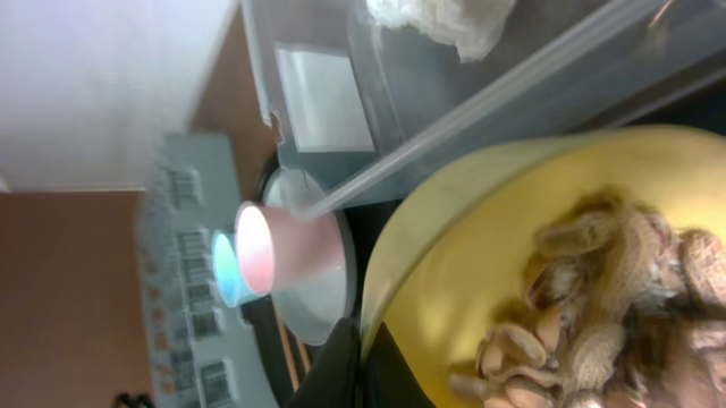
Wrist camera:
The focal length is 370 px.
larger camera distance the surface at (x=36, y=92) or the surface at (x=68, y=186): surface at (x=68, y=186)
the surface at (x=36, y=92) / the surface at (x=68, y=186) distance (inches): 18.1
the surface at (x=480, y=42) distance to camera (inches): 8.3
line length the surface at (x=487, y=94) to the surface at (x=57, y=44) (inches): 27.9
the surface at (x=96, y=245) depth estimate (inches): 39.0
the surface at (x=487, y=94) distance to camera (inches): 4.4
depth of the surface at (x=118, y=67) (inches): 25.0
